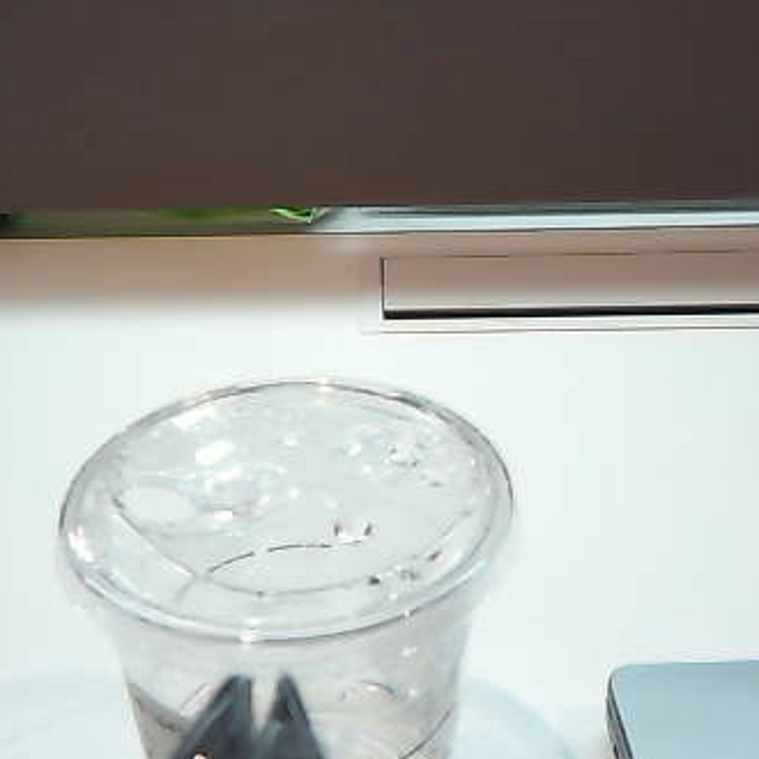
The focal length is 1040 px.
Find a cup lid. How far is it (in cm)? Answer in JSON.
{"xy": [279, 509], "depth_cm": 20.9}
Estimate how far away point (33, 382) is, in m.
0.52
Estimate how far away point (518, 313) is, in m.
0.58
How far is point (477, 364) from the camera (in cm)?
52.5
